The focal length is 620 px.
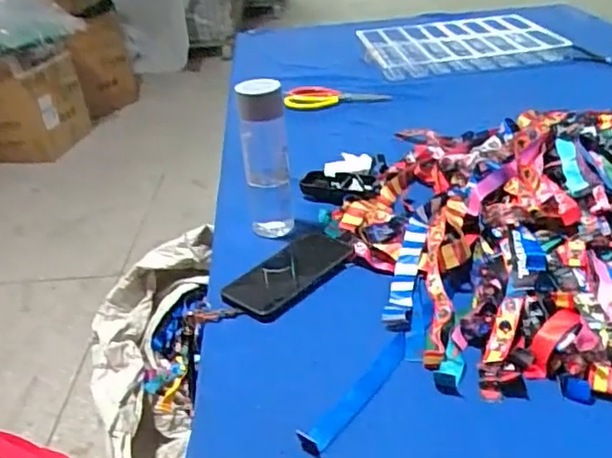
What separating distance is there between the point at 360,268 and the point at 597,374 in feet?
0.94

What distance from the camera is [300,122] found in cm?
120.4

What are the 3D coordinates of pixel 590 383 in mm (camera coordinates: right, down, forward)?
(249, 136, 541)

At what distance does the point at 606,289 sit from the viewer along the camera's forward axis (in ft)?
1.96

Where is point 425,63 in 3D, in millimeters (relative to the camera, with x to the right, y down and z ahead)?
(268, -372, 1383)

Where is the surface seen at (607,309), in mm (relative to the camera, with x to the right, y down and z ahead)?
(281, 75, 576)

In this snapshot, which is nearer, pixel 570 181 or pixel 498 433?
pixel 498 433

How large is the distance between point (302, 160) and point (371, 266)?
504 mm

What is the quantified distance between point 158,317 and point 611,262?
96.2 centimetres

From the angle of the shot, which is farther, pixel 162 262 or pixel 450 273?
pixel 162 262

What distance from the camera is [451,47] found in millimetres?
1434

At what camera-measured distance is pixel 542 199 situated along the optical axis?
2.259 ft

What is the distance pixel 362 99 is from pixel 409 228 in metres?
0.55

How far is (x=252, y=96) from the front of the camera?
0.73m

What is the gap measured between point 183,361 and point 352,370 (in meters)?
0.71

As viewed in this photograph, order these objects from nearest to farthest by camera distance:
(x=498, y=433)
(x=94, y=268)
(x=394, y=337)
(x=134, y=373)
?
(x=498, y=433), (x=394, y=337), (x=134, y=373), (x=94, y=268)

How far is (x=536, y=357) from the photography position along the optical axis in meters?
0.57

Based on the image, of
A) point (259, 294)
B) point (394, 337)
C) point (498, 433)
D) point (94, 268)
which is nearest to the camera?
point (498, 433)

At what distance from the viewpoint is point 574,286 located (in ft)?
1.98

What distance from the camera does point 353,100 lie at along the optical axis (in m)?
1.24

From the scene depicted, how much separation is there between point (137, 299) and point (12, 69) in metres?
1.65

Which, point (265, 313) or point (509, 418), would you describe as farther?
point (265, 313)

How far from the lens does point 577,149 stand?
0.71 meters
